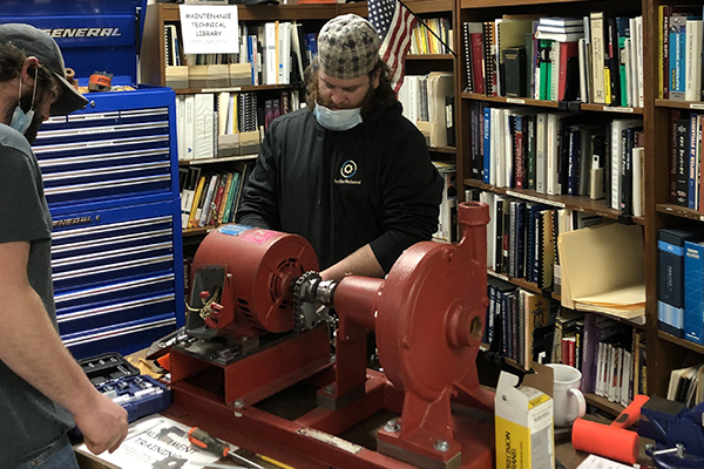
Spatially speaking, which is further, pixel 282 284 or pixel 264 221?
pixel 264 221

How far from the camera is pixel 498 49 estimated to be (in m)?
3.18

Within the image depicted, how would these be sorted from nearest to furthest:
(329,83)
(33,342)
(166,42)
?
(33,342) → (329,83) → (166,42)

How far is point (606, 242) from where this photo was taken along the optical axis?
9.34 feet

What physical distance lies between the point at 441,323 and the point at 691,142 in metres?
1.52

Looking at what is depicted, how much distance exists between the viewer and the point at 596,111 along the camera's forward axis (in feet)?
10.1

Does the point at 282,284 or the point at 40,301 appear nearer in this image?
the point at 40,301

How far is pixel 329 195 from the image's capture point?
2.26 m

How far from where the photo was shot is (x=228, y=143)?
3877 millimetres

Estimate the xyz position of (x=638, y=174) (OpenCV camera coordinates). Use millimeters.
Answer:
(962, -203, 2613)

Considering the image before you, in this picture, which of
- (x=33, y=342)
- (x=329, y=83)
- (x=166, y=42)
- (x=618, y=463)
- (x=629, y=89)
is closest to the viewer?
(x=33, y=342)

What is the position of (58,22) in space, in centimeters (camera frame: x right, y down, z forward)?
(-113, -81, 298)

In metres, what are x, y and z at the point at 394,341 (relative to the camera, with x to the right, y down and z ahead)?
(0.07, 0.17, 1.24)

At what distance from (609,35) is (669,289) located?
34.9 inches

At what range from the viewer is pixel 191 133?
12.3ft

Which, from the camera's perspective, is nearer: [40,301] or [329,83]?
[40,301]

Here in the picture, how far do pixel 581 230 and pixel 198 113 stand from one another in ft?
6.31

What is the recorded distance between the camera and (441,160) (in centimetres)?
394

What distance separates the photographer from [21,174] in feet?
3.85

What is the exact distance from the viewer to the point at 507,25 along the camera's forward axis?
311 centimetres

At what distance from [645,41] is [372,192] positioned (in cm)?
103

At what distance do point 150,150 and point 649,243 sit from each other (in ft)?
6.26

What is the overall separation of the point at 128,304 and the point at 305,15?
5.89 ft
